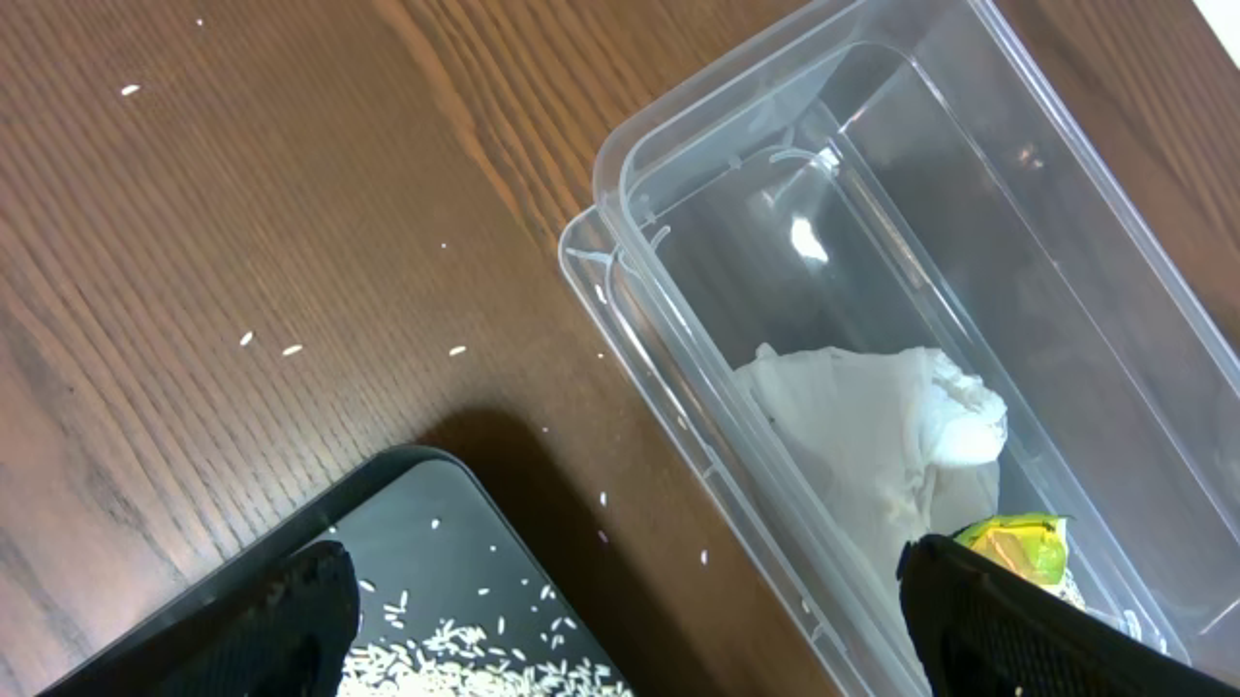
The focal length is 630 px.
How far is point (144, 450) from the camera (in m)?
0.250
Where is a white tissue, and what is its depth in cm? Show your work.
Location: (888, 424)
Edge pixels: (833, 349), (966, 523)
Span in pixels = √((966 - 833)² + (523 - 349)²) = 219 px
Physical span ≈ 8.6 cm
Distance from the camera = focal length · physical span / span in pixels = 630 · 8.6 / 219 = 24.7 cm
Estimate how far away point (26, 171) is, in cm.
25.2
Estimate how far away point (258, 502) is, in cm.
25.3
